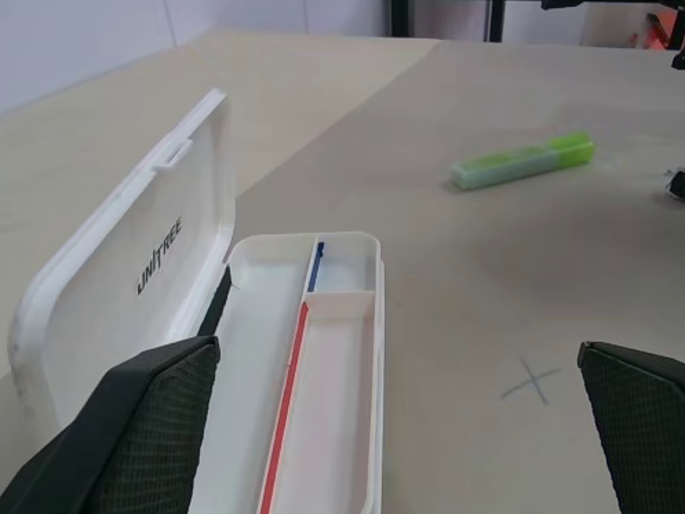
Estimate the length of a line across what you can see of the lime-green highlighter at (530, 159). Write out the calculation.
Physical size ≈ 10.2 cm
Edge pixels: (453, 176), (594, 145)
Apparent size = sqrt((594 - 453)^2 + (176 - 145)^2) = 144 px
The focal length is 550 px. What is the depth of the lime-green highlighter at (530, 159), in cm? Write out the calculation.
Distance from the camera = focal length * physical size / apparent size = 550 * 10.2 / 144 = 39.0 cm
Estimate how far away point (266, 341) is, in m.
0.244
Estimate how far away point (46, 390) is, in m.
0.118
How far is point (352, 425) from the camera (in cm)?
20.2
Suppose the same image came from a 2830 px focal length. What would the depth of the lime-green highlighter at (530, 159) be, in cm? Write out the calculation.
Distance from the camera = focal length * physical size / apparent size = 2830 * 10.2 / 144 = 200.5 cm
